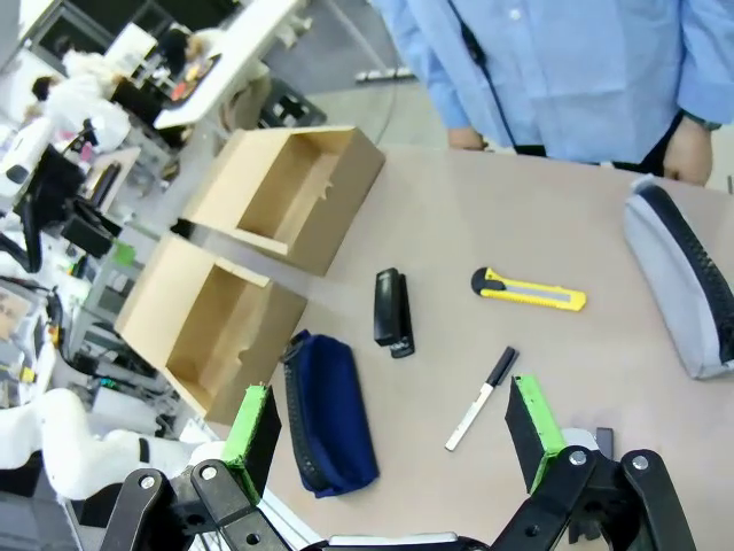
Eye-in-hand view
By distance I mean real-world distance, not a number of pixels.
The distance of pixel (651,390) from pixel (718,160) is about 1381 mm.
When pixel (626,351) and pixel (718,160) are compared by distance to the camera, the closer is pixel (626,351).
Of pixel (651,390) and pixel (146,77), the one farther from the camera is pixel (146,77).
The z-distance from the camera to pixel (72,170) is 388 mm.
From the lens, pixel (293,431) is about 472 mm away.
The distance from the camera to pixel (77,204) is 409 mm.
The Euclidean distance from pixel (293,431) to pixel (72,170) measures 405 mm.
